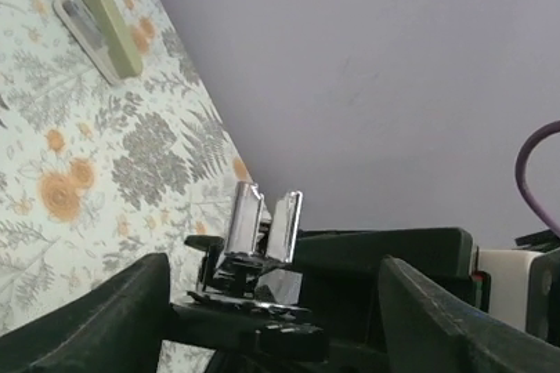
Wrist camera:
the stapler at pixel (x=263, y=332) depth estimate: 147 mm.
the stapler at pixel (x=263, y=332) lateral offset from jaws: Left: 3 mm.
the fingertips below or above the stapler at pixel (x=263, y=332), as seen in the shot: Above.
